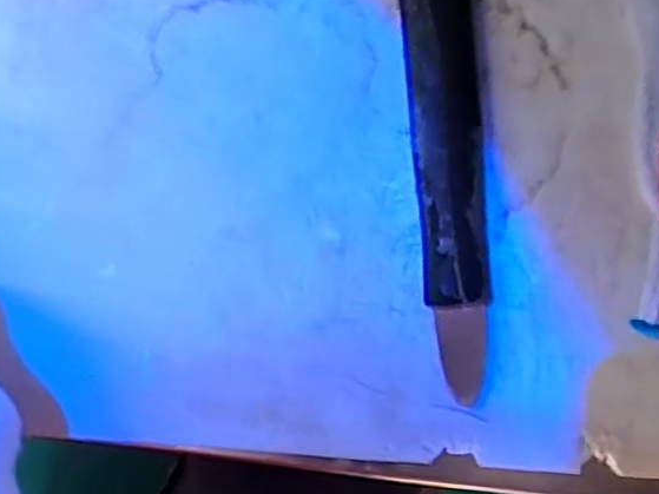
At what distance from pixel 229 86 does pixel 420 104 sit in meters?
0.078

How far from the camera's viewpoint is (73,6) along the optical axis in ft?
1.164

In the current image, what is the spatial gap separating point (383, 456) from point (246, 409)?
0.058 m

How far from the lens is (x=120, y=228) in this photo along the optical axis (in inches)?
13.61

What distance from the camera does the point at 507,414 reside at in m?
0.338

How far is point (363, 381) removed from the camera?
0.339 metres

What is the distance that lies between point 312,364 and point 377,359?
2.6cm

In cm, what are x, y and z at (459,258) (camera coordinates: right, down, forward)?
(5.0, 0.5, 33.3)

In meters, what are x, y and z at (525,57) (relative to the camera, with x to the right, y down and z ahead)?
(0.079, -0.077, 0.355)

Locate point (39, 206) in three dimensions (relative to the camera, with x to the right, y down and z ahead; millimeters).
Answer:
(-118, -16, 346)

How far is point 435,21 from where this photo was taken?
344mm

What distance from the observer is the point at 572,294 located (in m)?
0.347

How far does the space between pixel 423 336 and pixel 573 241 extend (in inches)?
2.85

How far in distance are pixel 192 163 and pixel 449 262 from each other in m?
0.111

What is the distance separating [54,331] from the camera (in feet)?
1.118

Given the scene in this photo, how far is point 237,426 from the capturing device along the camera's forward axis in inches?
13.18

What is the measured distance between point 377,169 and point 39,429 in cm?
17.1

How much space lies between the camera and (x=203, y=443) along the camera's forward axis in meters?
0.334
